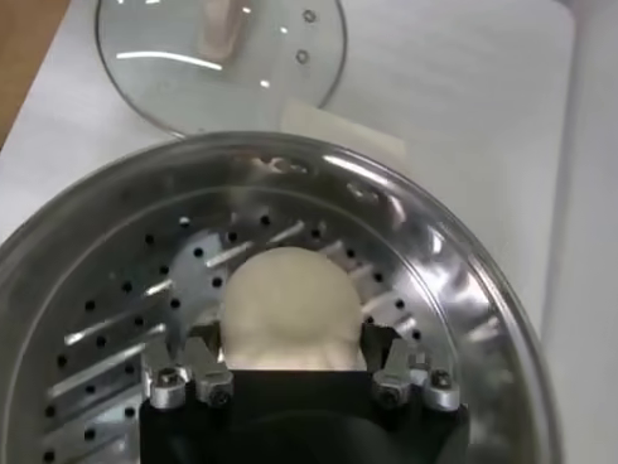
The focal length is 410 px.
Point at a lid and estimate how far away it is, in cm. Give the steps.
Position in the image: (279, 75)
Opposite edges: (106, 67), (341, 67)
Size in pixels = 341 - 106 = 235 px
Physical size ≈ 26.5 cm
Distance = focal length · physical size / size in pixels = 410 · 26.5 / 235 = 46.2 cm
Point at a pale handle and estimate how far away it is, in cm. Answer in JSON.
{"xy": [223, 23], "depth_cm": 47.5}
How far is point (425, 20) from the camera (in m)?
0.512
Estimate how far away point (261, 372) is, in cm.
16.0
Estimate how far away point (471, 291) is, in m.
0.224
